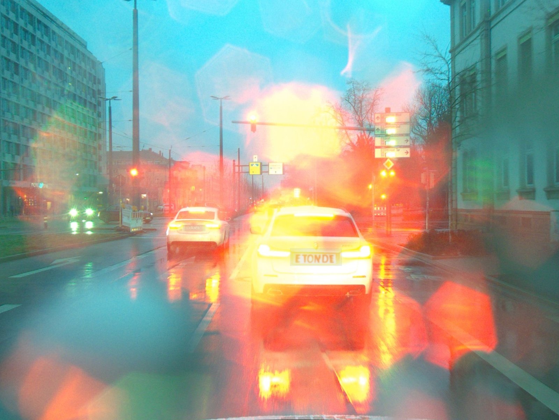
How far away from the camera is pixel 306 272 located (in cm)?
758

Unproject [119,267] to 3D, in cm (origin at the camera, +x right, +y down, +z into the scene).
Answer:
(-398, 135, 1419)

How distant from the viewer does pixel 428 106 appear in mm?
27844

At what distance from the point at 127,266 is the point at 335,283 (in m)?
7.88

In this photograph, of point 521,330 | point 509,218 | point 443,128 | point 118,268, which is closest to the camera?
point 521,330

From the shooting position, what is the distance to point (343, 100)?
93.7 feet

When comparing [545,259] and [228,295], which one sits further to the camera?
[545,259]

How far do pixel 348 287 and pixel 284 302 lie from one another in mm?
875

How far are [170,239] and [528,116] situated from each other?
47.3 feet

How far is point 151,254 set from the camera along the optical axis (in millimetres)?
17220

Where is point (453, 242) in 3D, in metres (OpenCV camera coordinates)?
(5.57, 0.98, 17.87)

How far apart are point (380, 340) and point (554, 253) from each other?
14.2 feet

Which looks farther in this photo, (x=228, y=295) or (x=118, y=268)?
(x=118, y=268)

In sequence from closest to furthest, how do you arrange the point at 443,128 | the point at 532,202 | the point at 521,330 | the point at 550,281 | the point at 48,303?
the point at 521,330
the point at 48,303
the point at 550,281
the point at 532,202
the point at 443,128

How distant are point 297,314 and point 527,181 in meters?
18.0

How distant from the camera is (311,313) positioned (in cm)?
753

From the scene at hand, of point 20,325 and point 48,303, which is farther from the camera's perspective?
point 48,303

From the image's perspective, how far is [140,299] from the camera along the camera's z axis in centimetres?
927

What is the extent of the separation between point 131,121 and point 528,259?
24375 millimetres

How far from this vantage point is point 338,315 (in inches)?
296

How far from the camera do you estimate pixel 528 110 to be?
21.6 meters

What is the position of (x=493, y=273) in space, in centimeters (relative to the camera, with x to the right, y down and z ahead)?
(449, 127, 1170)

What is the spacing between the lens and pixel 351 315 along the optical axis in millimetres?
7488
